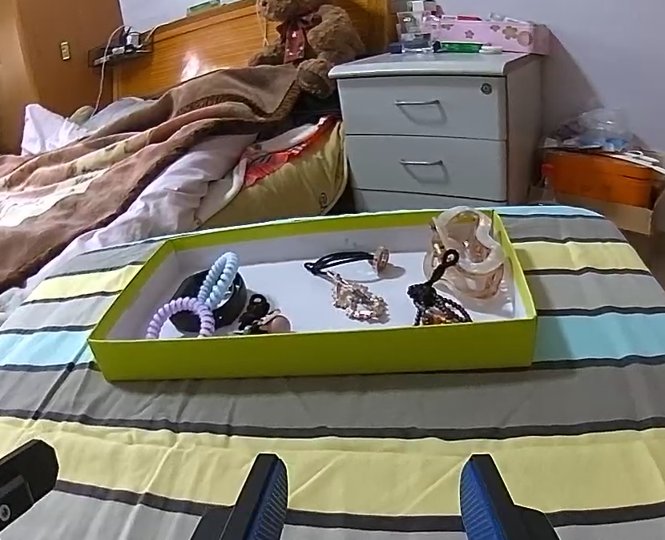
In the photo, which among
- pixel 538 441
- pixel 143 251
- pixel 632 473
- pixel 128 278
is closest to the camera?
pixel 632 473

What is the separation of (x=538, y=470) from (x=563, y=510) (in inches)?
0.97

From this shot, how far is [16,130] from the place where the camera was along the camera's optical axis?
6.813 ft

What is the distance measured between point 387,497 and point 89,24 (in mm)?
2502

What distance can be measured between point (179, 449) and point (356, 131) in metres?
0.994

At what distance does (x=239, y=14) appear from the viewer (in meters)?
1.644

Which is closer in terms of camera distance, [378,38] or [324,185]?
[324,185]

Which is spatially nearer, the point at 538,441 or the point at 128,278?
the point at 538,441

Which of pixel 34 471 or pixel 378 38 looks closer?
pixel 34 471

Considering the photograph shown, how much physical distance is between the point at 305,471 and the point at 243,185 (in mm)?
849

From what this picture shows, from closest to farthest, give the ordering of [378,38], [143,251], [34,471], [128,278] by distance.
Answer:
[34,471]
[128,278]
[143,251]
[378,38]

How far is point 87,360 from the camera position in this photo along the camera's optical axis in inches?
13.08

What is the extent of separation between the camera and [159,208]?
0.793 m

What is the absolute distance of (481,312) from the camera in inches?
12.21

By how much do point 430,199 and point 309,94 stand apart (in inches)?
16.29

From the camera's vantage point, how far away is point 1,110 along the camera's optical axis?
2111mm

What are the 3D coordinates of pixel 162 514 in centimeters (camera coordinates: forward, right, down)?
(20.9, -8.6, 11.6)

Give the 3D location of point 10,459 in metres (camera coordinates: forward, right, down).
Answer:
(0.123, -0.103, 0.054)

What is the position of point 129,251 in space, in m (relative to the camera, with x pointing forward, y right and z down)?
(0.507, -0.221, -0.025)

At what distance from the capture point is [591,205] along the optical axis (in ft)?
3.629

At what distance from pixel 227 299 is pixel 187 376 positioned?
0.217 feet

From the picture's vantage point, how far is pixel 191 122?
1126 millimetres

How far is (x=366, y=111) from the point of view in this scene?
43.15 inches
